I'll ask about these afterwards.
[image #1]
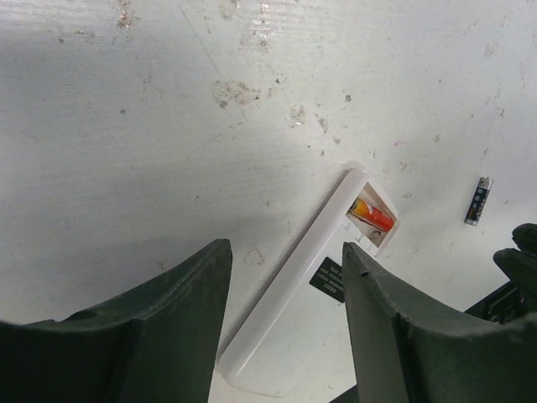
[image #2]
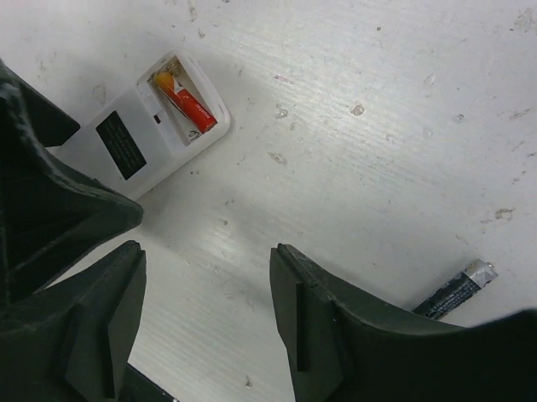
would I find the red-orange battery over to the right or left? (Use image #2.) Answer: Left.
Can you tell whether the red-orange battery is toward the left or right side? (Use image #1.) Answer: Right.
